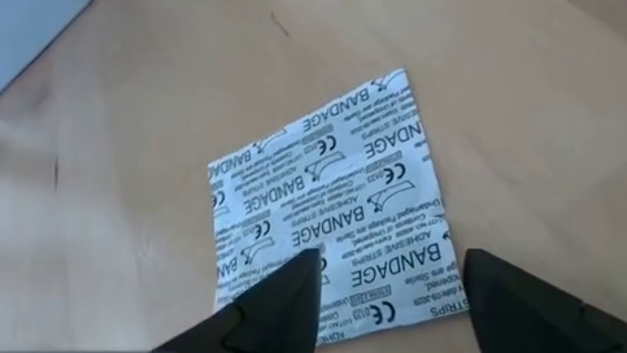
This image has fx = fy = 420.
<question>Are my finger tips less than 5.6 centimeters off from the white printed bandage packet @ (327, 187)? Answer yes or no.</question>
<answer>yes</answer>
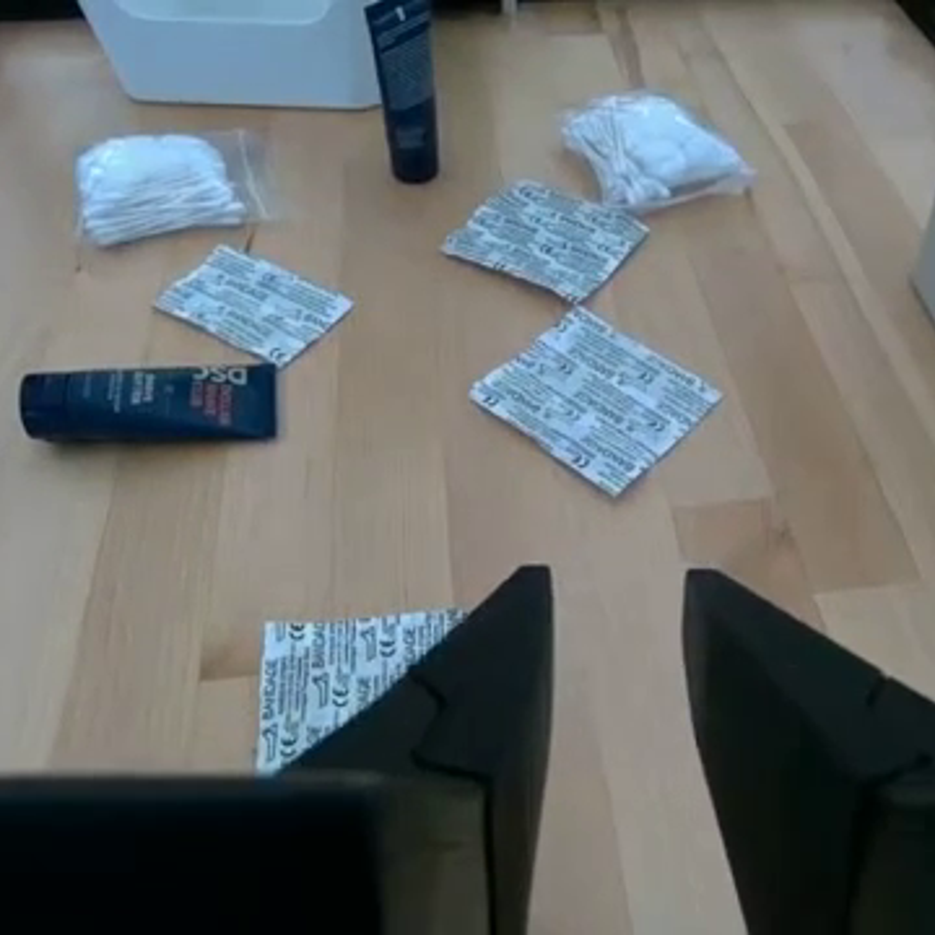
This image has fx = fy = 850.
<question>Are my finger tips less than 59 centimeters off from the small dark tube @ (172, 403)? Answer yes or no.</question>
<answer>yes</answer>
